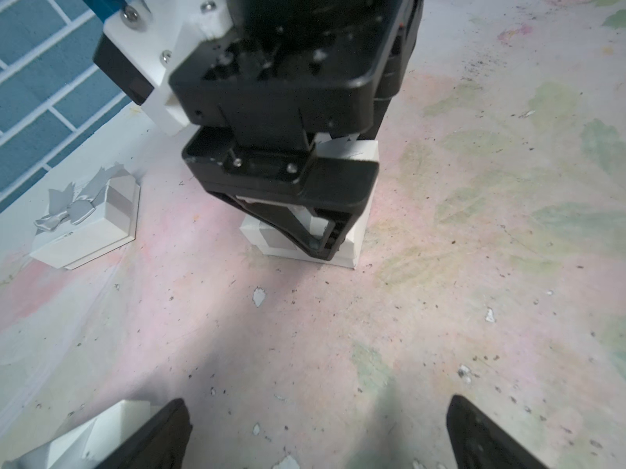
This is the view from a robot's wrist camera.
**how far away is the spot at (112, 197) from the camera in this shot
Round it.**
23 centimeters

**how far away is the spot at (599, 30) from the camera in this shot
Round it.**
21 centimeters

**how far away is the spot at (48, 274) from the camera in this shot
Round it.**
25 centimeters

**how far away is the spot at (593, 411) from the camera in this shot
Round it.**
10 centimeters

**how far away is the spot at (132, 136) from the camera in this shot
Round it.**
35 centimeters

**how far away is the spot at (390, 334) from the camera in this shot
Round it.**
14 centimeters

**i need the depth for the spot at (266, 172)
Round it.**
9 centimeters

